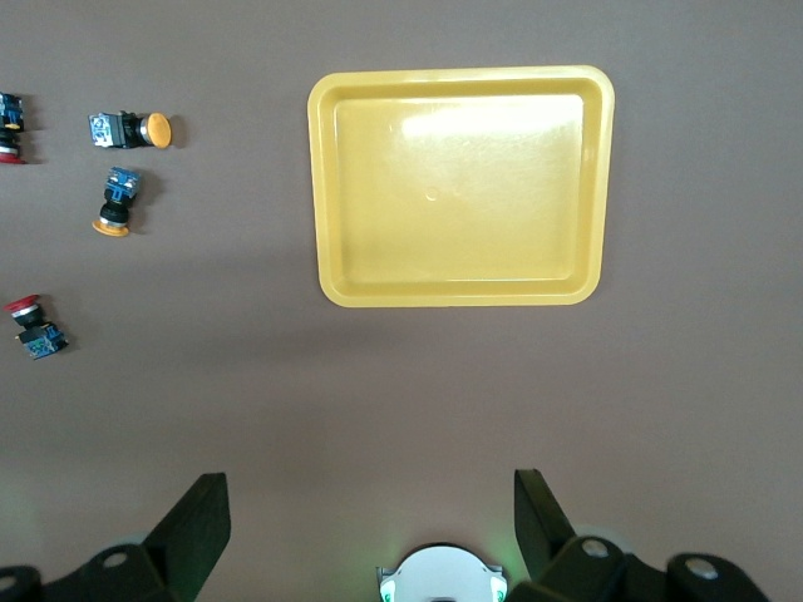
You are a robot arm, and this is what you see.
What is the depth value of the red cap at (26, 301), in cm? 61.8 centimeters
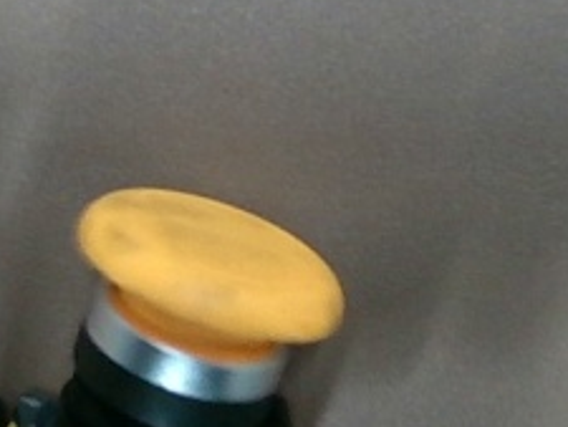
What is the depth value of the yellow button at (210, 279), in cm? 12.7 centimeters
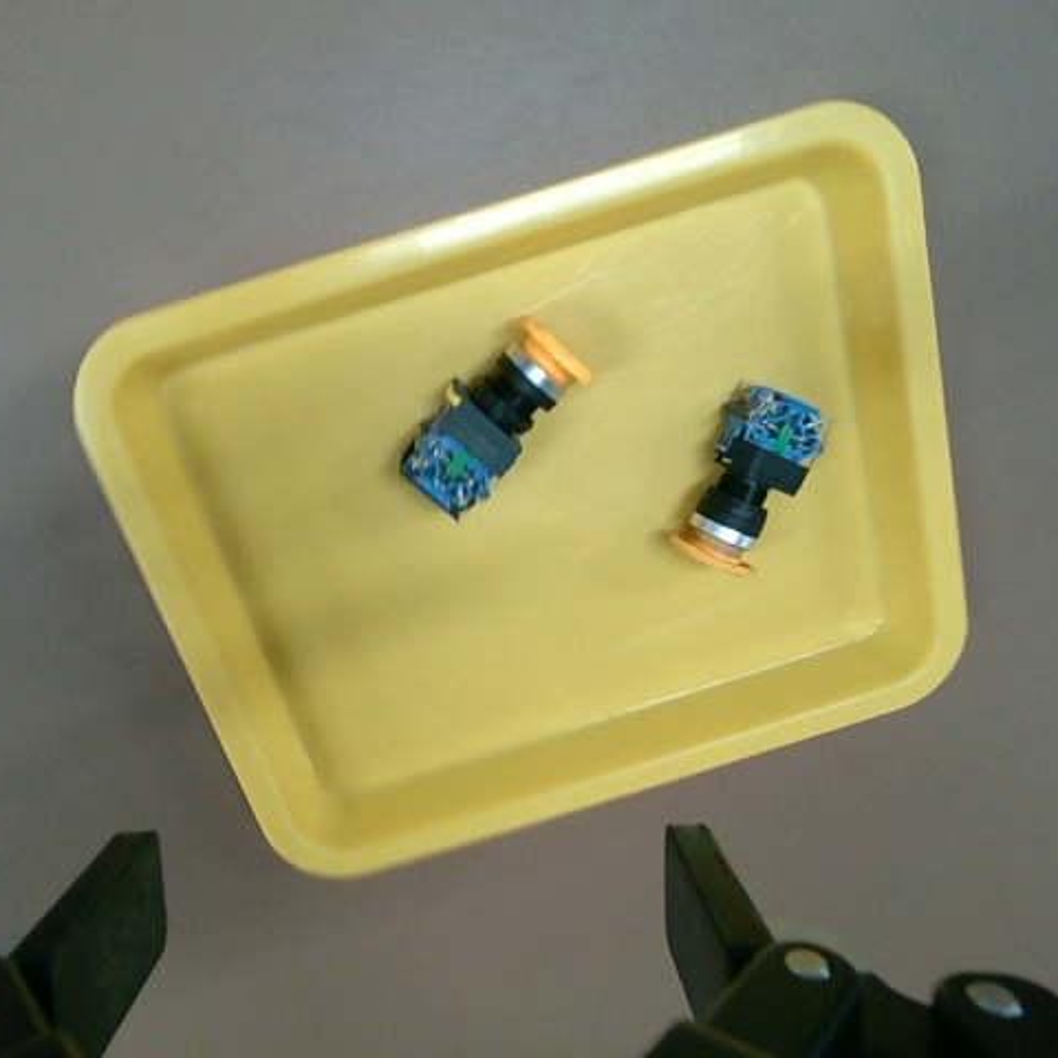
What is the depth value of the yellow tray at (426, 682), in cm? 39.9 centimeters
